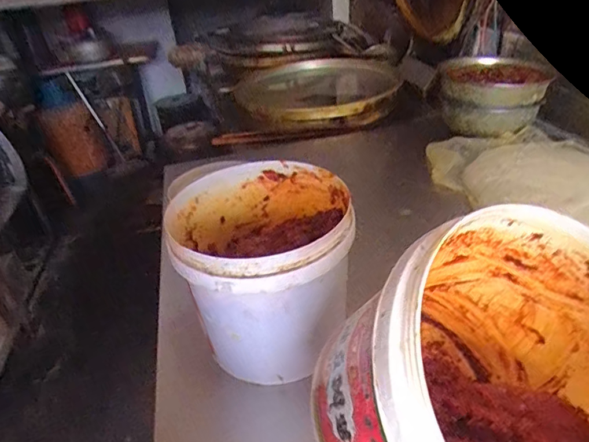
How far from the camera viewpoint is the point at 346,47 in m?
2.660

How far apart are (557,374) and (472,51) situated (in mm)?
1491

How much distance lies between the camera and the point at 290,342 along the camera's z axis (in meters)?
0.545

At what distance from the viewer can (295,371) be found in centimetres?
57.2

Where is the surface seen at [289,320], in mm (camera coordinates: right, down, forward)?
(-6, 116, 522)

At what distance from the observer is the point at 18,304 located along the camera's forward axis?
2.251 m

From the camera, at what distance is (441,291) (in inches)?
18.65

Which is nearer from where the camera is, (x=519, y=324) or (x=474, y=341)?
(x=519, y=324)

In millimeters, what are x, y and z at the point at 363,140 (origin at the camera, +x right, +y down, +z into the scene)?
(251, -293, 1640)

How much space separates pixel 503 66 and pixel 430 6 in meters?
0.532

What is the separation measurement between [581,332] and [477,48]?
1444 millimetres

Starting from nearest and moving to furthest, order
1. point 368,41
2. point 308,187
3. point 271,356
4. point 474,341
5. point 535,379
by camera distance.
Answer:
1. point 535,379
2. point 474,341
3. point 271,356
4. point 308,187
5. point 368,41

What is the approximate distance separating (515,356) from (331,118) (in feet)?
3.947

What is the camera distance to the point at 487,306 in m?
0.462

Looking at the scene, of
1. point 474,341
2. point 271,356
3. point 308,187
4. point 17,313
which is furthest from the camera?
point 17,313

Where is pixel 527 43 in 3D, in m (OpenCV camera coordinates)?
(0.748, -0.568, 1.436)

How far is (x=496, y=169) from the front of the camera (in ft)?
3.321

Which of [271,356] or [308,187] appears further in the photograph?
[308,187]

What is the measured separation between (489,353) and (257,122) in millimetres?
1205

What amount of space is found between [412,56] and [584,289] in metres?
1.919

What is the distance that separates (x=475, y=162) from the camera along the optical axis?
1.083 metres

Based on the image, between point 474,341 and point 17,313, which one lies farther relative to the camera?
point 17,313

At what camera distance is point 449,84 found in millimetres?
1312
